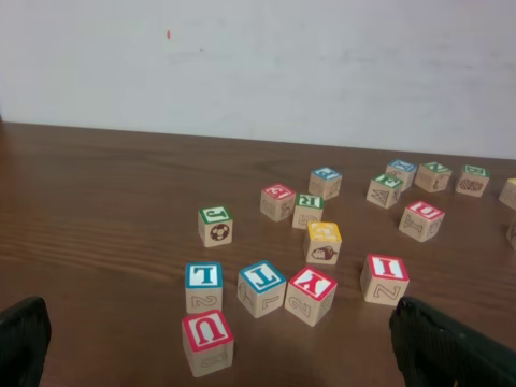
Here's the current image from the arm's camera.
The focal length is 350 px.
| estimated depth of the block at (312, 288) | 28.3 cm. |
| the cube at (261, 285) est. width | 4.2 cm. |
| camera-to-cube at (261, 285) distance | 28.4 cm. |
